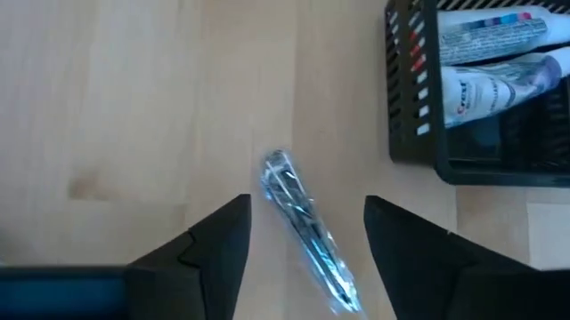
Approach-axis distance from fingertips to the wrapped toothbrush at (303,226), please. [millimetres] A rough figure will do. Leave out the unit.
9
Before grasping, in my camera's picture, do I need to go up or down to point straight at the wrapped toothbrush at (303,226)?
down
